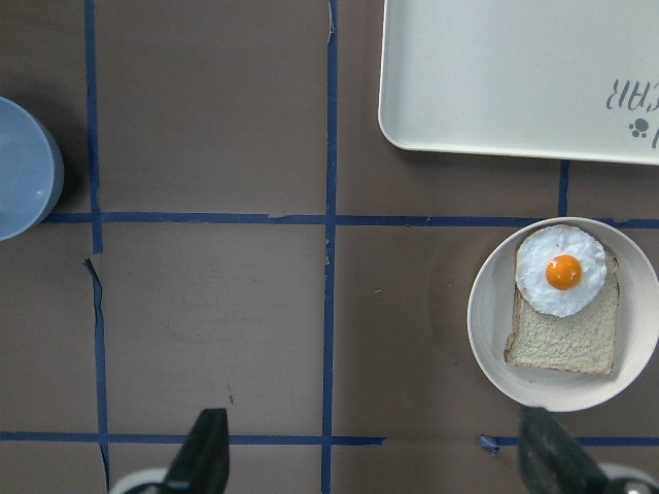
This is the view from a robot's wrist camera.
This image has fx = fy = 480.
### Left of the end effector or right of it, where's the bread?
right

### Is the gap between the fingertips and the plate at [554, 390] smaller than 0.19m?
no

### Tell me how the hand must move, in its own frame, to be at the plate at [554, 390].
right: 0.221m, down: 0.131m and forward: 0.335m

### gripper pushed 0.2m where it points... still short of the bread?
yes

